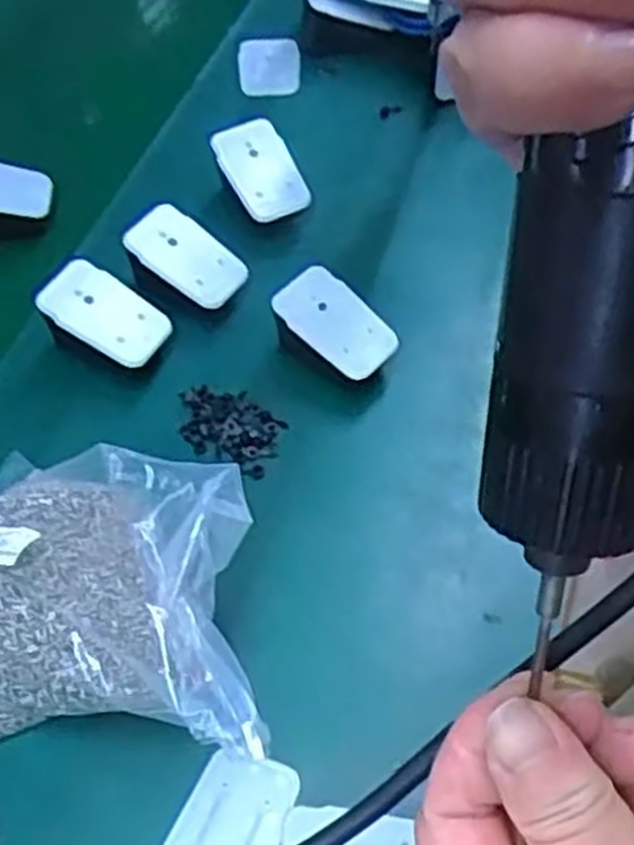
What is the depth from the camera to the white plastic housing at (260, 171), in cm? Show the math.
Edge pixels: (236, 125), (283, 219)
Actual span parallel to the image plane ≈ 6.9 cm
Span in the image = √((283 - 236)² + (219 - 125)²) = 105 px
Focal length ≈ 960 px
Depth = focal length × actual span / span in the image = 960 × 6.9 / 105 = 63.1 cm
